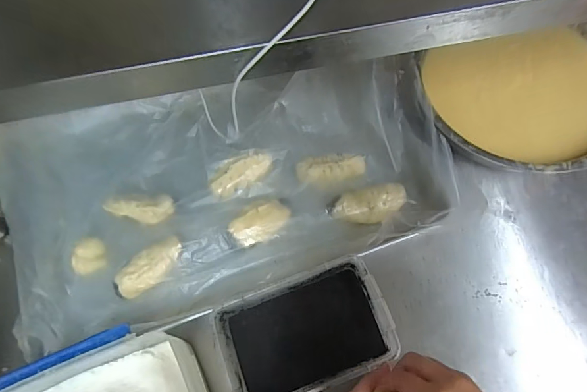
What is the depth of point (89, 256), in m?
0.569
